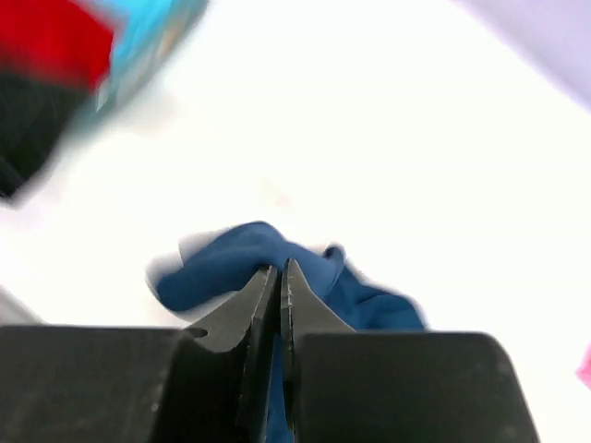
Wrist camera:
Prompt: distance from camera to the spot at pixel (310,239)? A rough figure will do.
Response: 47 centimeters

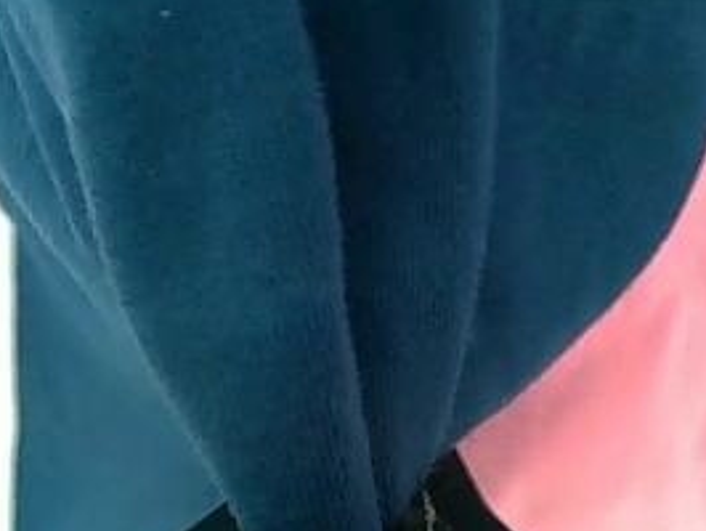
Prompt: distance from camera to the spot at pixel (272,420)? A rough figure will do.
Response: 10 centimeters

